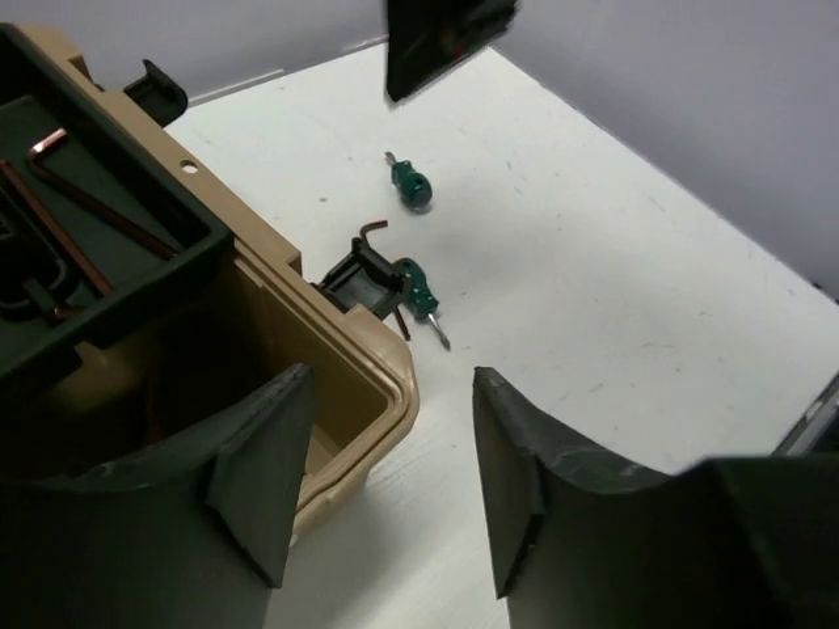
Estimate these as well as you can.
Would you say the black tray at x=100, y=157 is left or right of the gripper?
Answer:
Going by the photo, left.
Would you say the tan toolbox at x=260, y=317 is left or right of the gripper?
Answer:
Going by the photo, left.
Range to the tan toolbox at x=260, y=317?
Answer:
I'd estimate 13.5 inches.
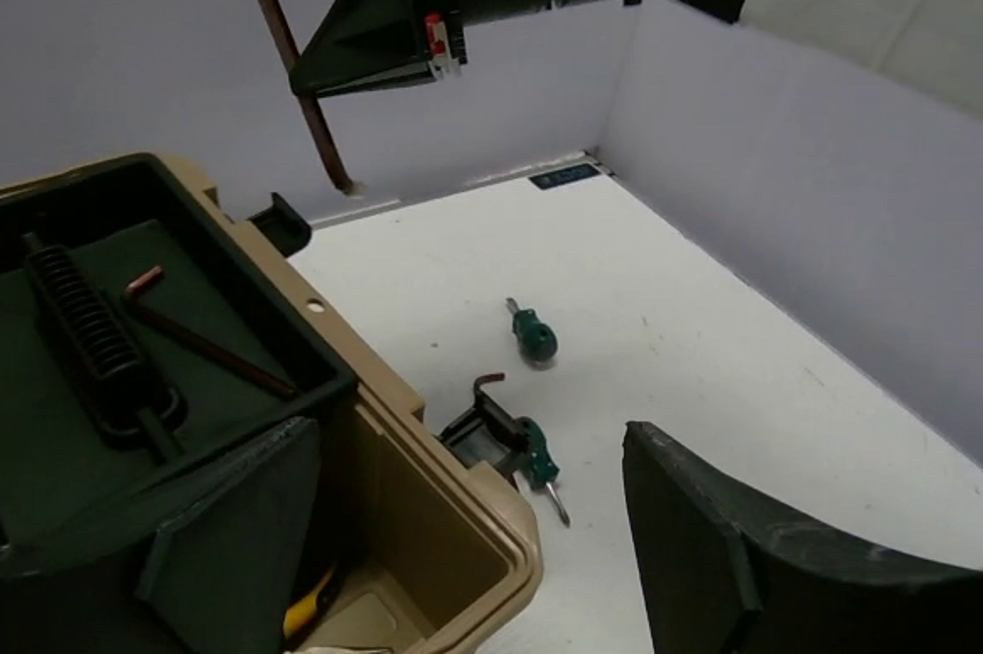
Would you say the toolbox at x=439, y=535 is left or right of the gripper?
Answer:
Going by the photo, left.
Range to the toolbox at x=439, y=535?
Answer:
I'd estimate 14.8 inches.
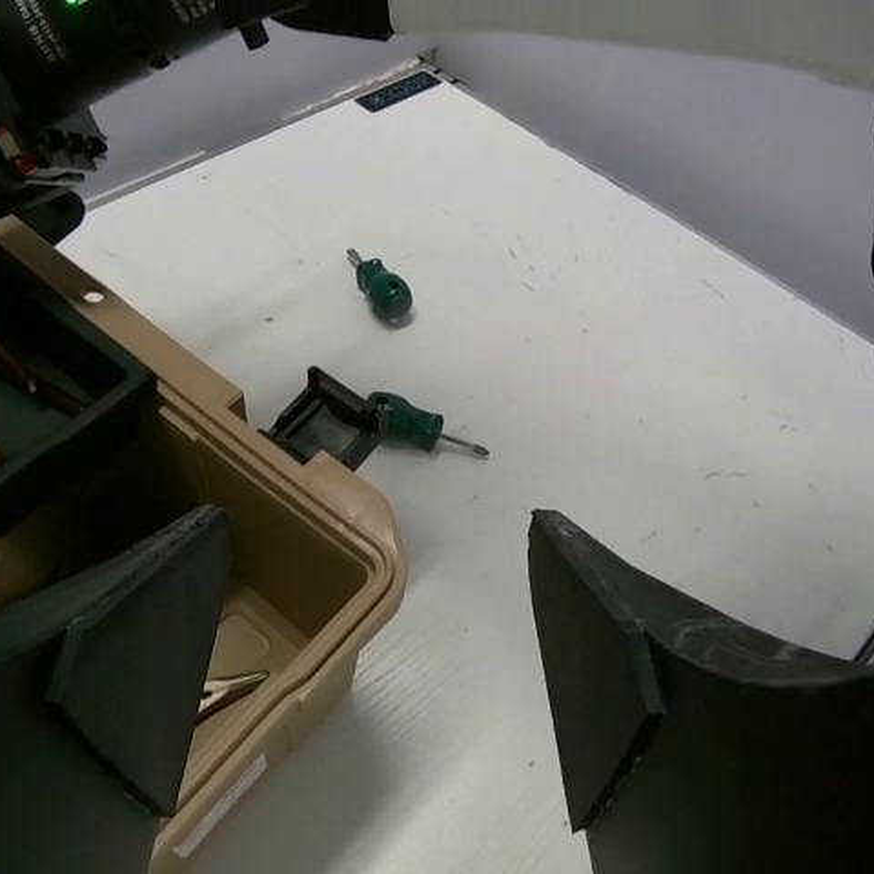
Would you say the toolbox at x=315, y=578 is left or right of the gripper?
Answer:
Going by the photo, left.
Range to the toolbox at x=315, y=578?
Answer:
I'd estimate 13.7 inches.
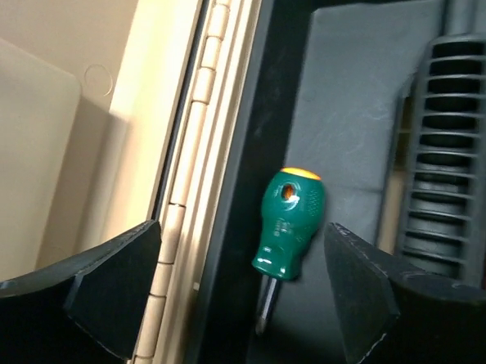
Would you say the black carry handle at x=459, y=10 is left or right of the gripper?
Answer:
Going by the photo, right.
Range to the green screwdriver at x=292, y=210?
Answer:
I'd estimate 6.7 inches.
